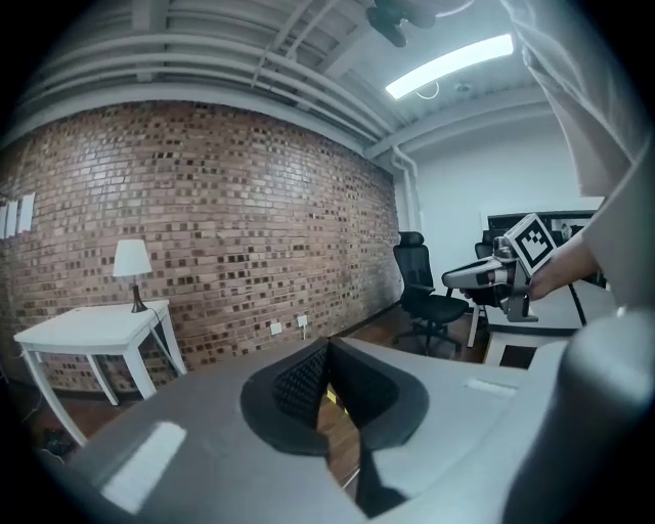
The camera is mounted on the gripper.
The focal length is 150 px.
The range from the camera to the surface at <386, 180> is 235 cm.
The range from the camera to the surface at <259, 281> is 113 cm.
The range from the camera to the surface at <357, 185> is 186 cm.
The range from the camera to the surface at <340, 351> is 9 cm.
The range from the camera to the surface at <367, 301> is 196 cm.
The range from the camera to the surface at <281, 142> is 122 cm.
